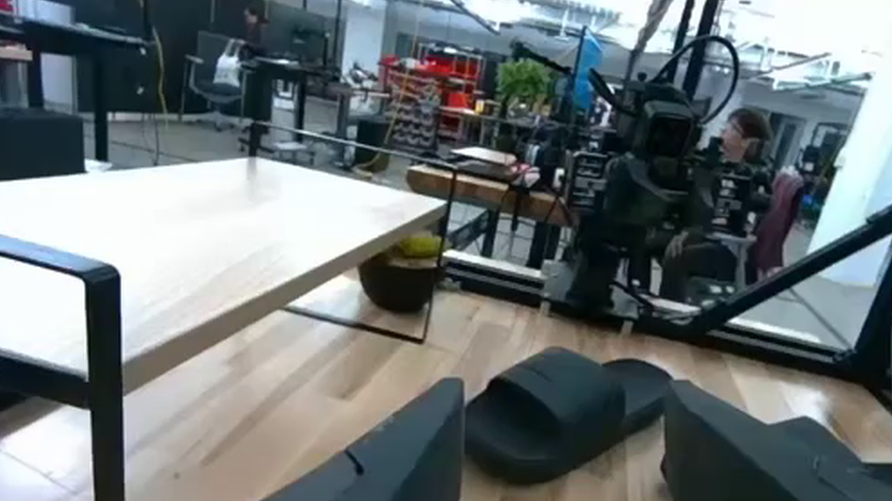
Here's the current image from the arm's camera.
<question>I'm curious how wide the black slide is. Give it in millimetres. Number only.</question>
<answer>89</answer>
<question>Which is farther out, the black slide or the light wood board near (x=224, y=233)?</question>
<answer>black slide</answer>
